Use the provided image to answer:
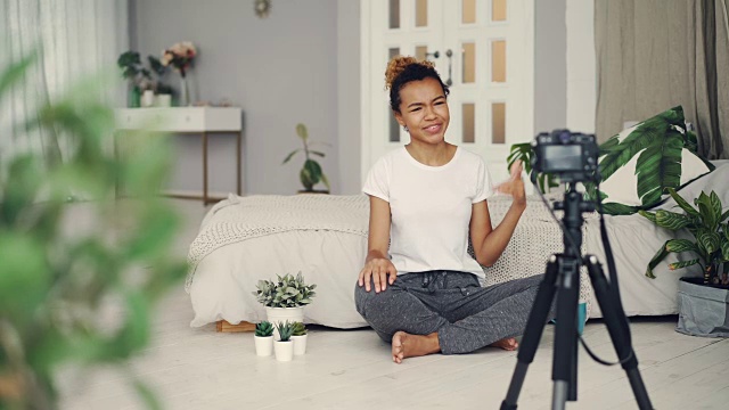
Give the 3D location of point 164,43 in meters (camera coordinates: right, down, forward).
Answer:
(-1.80, -1.46, 8.57)

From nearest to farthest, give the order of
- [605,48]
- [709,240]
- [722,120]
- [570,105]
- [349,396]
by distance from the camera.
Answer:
[349,396]
[709,240]
[722,120]
[605,48]
[570,105]

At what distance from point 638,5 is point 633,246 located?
1.72m

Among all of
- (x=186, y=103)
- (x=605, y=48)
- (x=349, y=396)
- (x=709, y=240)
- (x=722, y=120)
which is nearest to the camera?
(x=349, y=396)

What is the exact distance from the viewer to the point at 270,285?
9.90 feet

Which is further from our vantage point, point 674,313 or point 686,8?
point 686,8

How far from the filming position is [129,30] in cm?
880

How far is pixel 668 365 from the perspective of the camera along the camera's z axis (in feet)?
9.23

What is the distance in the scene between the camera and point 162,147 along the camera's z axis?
0.93 ft

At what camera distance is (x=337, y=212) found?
3633 mm

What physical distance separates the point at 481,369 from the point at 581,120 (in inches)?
132

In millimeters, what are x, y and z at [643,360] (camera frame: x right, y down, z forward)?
(842, 470, 2871)

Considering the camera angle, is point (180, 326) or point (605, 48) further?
point (605, 48)

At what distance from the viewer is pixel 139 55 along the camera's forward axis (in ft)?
28.1

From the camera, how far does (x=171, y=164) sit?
28 cm

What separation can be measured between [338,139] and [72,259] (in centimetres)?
673

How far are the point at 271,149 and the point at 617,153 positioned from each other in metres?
4.44

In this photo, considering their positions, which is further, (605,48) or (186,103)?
(186,103)

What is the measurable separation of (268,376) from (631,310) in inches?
54.8

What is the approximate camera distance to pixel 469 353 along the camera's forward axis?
2.95 meters

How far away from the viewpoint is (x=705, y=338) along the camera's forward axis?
10.3 feet

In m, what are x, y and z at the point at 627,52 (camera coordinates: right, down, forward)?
(1.31, -0.76, 4.73)

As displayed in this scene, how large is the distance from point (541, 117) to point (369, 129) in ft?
4.25
